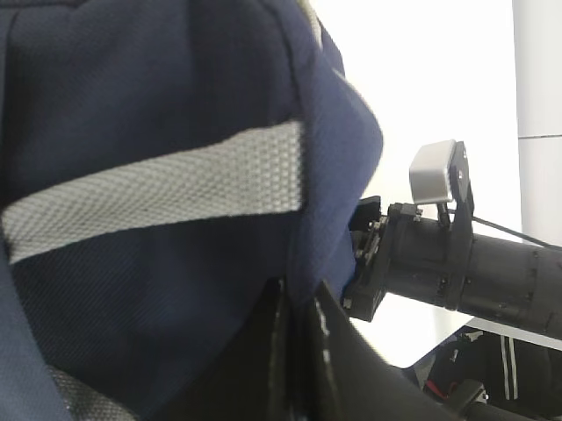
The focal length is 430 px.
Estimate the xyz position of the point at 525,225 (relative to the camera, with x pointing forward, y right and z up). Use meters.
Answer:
(0.756, 0.424, -0.051)

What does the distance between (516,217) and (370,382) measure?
78.8 cm

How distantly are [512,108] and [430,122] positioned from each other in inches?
10.73

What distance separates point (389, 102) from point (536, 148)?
392mm

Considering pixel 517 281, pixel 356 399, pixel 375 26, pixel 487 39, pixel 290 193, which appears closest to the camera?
pixel 356 399

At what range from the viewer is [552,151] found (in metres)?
0.711

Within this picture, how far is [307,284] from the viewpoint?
0.100 m

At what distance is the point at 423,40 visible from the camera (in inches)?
20.80

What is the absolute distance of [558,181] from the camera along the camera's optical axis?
0.710 m

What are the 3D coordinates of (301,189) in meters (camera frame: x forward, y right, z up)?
(0.101, 0.005, 0.002)

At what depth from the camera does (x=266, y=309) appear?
0.097 m

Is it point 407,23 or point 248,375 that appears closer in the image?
point 248,375

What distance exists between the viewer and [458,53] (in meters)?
0.590

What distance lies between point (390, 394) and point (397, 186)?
0.451m

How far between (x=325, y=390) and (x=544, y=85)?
792mm

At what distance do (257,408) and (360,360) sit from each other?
2.3cm

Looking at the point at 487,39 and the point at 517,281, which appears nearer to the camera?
the point at 517,281

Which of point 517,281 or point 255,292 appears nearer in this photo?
point 255,292

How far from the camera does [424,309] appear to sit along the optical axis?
0.551 meters

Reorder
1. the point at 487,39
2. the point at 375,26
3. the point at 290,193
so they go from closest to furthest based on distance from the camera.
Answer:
the point at 290,193
the point at 375,26
the point at 487,39

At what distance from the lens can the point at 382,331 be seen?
491mm

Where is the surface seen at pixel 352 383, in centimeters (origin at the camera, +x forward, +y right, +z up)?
(7.1, 1.2, -3.1)

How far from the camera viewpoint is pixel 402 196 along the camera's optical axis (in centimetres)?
50.9
